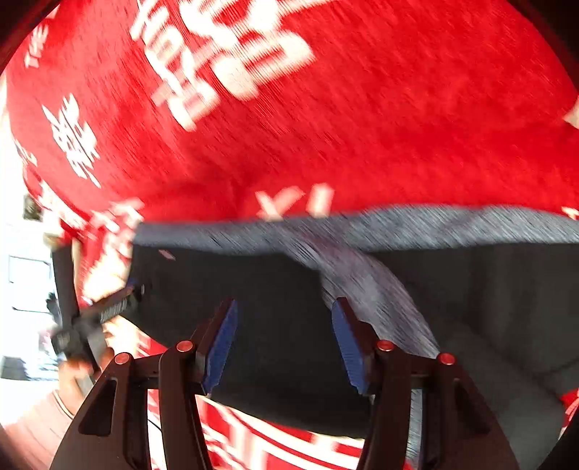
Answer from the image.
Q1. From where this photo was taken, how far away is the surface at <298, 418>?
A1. Its depth is about 15.0 cm.

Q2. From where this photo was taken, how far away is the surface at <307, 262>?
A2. Its depth is about 18.0 cm.

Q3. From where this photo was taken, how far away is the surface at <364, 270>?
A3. Its depth is about 16.0 cm.

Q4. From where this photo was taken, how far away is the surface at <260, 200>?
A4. Its depth is about 25.5 cm.

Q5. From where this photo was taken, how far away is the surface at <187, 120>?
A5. Its depth is about 16.2 cm.

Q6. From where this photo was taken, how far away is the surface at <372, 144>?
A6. Its depth is about 16.3 cm.

